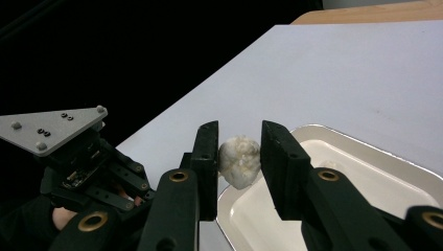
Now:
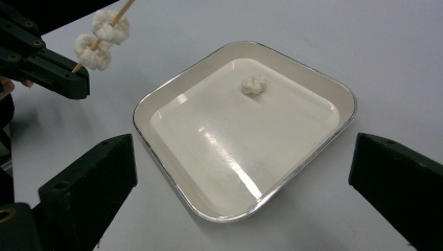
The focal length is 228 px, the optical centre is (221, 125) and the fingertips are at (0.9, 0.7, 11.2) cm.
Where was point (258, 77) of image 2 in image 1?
[329, 164]
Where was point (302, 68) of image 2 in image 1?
[378, 153]
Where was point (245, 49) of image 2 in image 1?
[312, 132]
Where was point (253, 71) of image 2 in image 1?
[324, 154]
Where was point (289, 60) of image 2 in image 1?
[361, 143]
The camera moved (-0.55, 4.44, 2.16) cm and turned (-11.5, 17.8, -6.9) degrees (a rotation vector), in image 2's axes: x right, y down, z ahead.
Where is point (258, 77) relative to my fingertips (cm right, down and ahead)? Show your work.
Match in image 1: (329, 164)
Lens distortion: small
With the camera's turn undone = (329, 164) rotated by (11.5, -17.8, 6.9) degrees = (248, 124)
Parallax in y = 124 − 77 = 47 px
Pixels from centre = 124 − 125 = -1 px
Depth = (focal length × move down − pixels from centre × move ahead) / parallax = (228 × 4.44 − (-1) × 2.16) / 47 = (1012.32 − (-2.16)) / 47 = 1014.48 / 47 = 21.6 cm
Right of the camera = (x − centre x) × depth / focal length = (258 − 221) × 21.6 / 228 = 3.5 cm
Down from the camera = (y − centre y) × depth / focal length = (77 − 125) × 21.6 / 228 = -4.5 cm
From the fingertips = (right, down, depth) − fingertips = (3.5, -4.5, 21.6) − (0.9, 0.7, 11.2) = (2.6, -5.2, 10.4) cm
Would the fingertips close on that exact spot? no
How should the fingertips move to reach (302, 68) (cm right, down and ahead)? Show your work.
Match in image 1: (378, 153)
Lens distortion: small
With the camera's turn undone = (378, 153) rotated by (11.5, -17.8, 6.9) degrees = (288, 118)
Parallax in y = 118 − 68 = 50 px
Pixels from centre = 118 − 125 = -7 px
Depth = (focal length × move down − pixels from centre × move ahead) / parallax = (228 × 4.44 − (-7) × 2.16) / 50 = (1012.32 − (-15.12)) / 50 = 1027.44 / 50 = 20.5 cm
Right of the camera = (x − centre x) × depth / focal length = (302 − 221) × 20.5 / 228 = 7.3 cm
Down from the camera = (y − centre y) × depth / focal length = (68 − 125) × 20.5 / 228 = -5.1 cm
From the fingertips = (right, down, depth) − fingertips = (7.3, -5.1, 20.5) − (0.9, 0.7, 11.2) = (6.4, -5.8, 9.3) cm
Would the fingertips close on that exact spot? no
